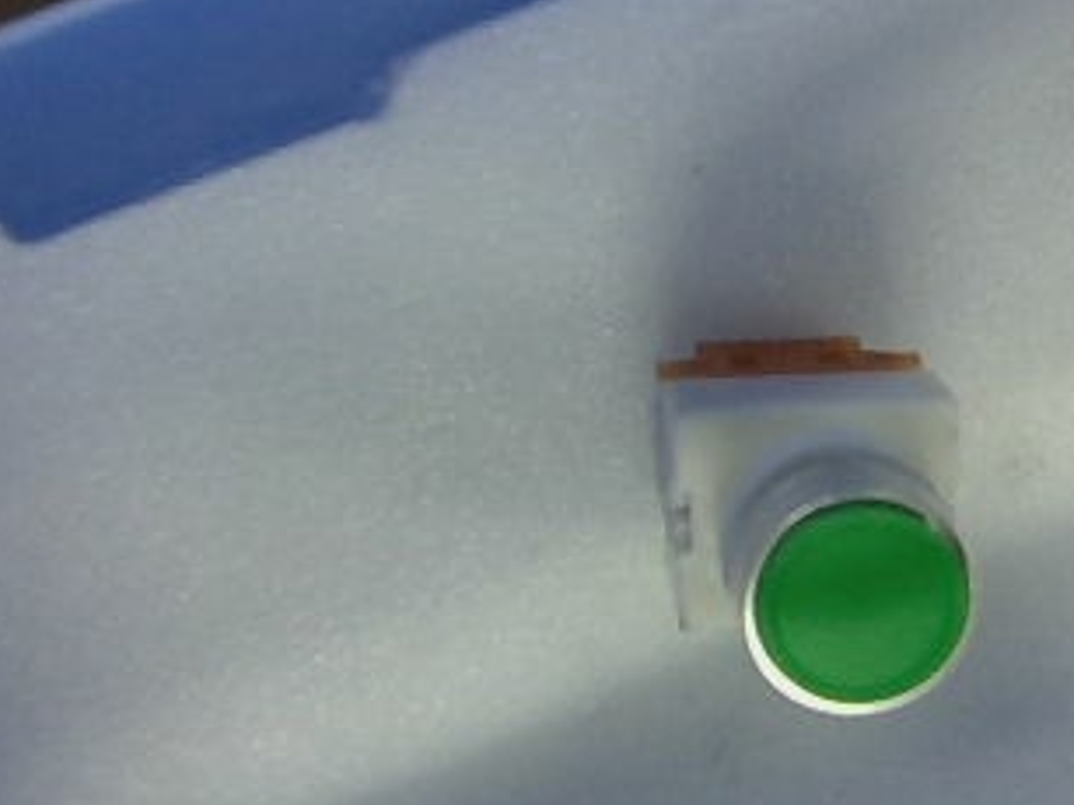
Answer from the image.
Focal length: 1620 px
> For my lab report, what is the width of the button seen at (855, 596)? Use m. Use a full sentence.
The button seen at (855, 596) is approximately 0.028 metres in width.
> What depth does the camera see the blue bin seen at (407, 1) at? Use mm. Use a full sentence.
Along the camera's viewing axis, the blue bin seen at (407, 1) is 115 millimetres out.
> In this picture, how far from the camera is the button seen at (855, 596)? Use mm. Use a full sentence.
From the viewpoint of this photo, the button seen at (855, 596) is 205 millimetres away.
